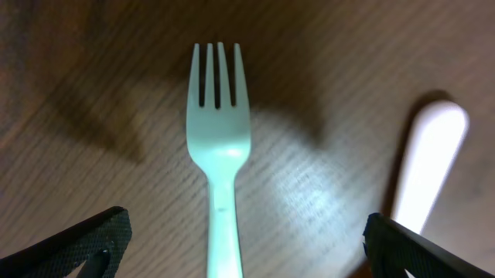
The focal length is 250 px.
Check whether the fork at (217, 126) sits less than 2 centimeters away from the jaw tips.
No

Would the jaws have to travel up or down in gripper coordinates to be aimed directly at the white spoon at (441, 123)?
Up

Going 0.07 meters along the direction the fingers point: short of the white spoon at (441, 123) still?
No

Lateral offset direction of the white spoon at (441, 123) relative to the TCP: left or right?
right

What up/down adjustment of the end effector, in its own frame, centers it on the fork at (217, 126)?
Up by 3.4 centimeters

